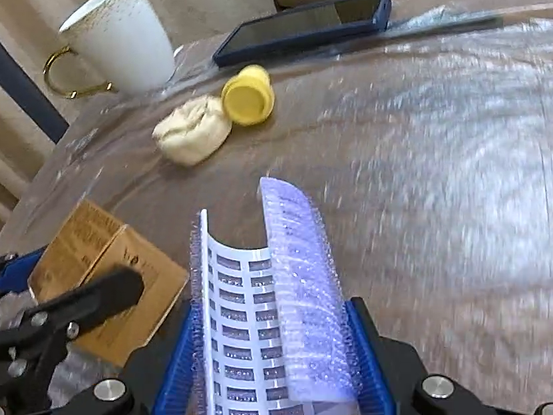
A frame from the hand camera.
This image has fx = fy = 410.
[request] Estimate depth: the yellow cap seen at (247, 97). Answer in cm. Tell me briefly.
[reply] Measured from the camera, the yellow cap seen at (247, 97) is 27.1 cm away.
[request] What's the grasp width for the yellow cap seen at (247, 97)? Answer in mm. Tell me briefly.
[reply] Edge to edge, the yellow cap seen at (247, 97) spans 35 mm.
